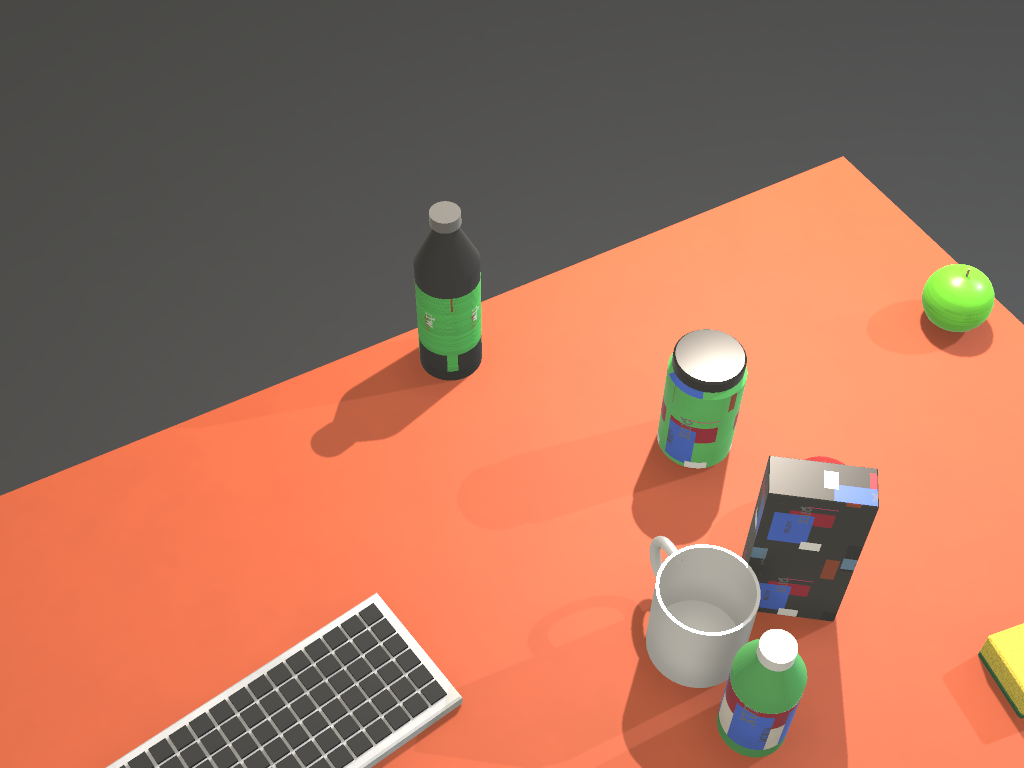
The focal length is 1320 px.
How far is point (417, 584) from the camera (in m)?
1.215
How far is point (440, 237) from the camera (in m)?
1.236
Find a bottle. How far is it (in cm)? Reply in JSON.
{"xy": [448, 297], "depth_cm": 127.0}
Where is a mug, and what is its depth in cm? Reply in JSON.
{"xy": [700, 604], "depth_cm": 119.9}
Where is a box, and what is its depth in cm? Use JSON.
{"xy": [809, 534], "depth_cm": 109.3}
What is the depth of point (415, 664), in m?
1.145
